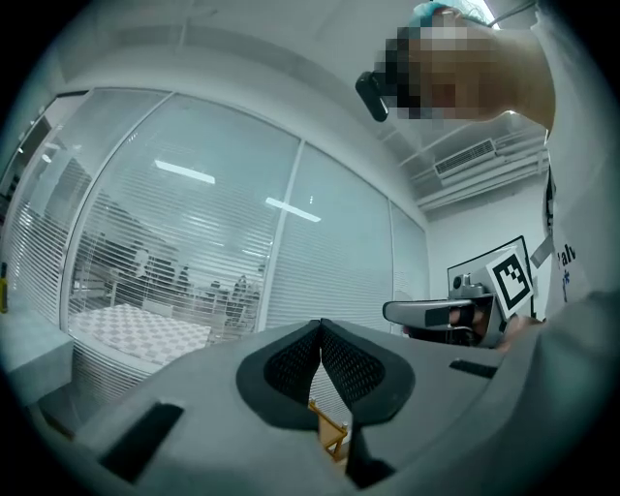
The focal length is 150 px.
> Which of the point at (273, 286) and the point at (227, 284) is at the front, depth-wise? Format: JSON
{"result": "point at (227, 284)"}
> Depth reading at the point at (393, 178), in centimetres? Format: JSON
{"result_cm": 168}
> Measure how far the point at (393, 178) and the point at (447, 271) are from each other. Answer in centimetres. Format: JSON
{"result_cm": 156}
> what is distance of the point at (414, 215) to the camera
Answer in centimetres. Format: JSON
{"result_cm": 180}
